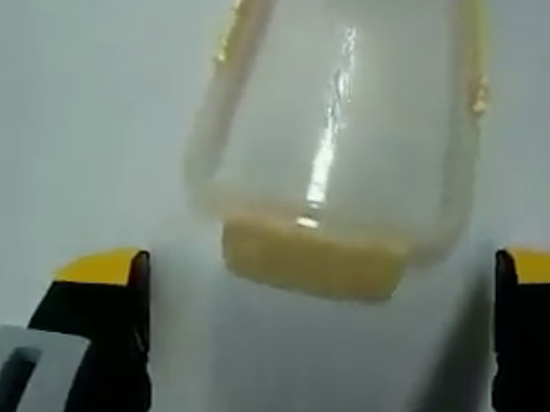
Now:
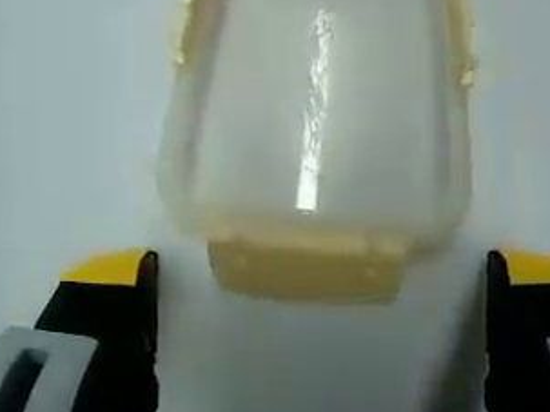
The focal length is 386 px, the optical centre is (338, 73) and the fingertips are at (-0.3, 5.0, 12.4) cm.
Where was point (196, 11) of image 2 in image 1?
[244, 15]
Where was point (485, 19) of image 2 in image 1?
[501, 54]
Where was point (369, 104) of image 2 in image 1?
[387, 117]
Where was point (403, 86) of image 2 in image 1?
[420, 105]
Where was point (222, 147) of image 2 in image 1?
[249, 140]
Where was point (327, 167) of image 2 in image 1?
[341, 169]
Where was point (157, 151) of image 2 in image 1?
[187, 139]
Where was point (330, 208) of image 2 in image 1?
[340, 206]
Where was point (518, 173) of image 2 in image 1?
[519, 194]
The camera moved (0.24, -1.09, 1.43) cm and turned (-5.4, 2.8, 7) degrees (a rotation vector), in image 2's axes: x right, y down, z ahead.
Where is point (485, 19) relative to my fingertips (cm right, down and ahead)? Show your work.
Same point in image 1: (501, 54)
Lens distortion: small
With the camera's turn undone = (501, 54) rotated by (5.4, -2.8, -7) degrees = (475, 0)
Parallax in y = 0 - 19 = -19 px
Pixels from centre = 0 - 73 = -73 px
Depth = (focal length · move down - pixels from centre · move ahead) / parallax = (386 · (-1.09) - (-73) · 1.43) / (-19) = (-420.74 - (-104.39)) / (-19) = -316.35 / (-19) = 16.7 cm
Right of the camera ≈ 6.8 cm
Down from the camera ≈ -2.5 cm
Offset = (right, down, depth) - fingertips = (6.8, -2.5, 16.7) - (-0.3, 5.0, 12.4) = (7.1, -7.5, 4.3) cm
Would closing now pinch that exact spot? no
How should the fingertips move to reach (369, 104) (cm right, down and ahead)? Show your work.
Same point in image 1: (387, 117)
Lens distortion: small
With the camera's turn undone = (387, 117) rotated by (5.4, -2.8, -7) degrees = (370, 75)
Parallax in y = 75 - 104 = -29 px
Pixels from centre = 75 - 73 = 2 px
Depth = (focal length · move down - pixels from centre · move ahead) / parallax = (386 · (-1.09) - 2 · 1.43) / (-29) = (-420.74 - 2.86) / (-29) = -423.6 / (-29) = 14.6 cm
Right of the camera = (x - centre x) · depth / focal length = (369 - 338) · 14.6 / 386 = 1.2 cm
Down from the camera = (y - centre y) · depth / focal length = (104 - 73) · 14.6 / 386 = 1.2 cm
Offset = (right, down, depth) - fingertips = (1.2, 1.2, 14.6) - (-0.3, 5.0, 12.4) = (1.5, -3.8, 2.2) cm
Would closing now pinch that exact spot? no
